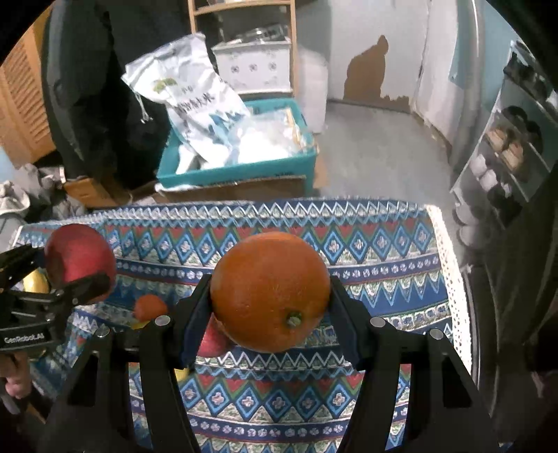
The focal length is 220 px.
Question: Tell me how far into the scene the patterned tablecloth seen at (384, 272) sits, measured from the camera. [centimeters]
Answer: 26.3 cm

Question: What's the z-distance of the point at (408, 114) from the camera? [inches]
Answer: 48.9 in

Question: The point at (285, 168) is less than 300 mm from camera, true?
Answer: No

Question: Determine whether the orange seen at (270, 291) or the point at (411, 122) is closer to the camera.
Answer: The orange seen at (270, 291)

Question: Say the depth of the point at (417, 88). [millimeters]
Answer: 1060 mm

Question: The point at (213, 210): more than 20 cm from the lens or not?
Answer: Yes

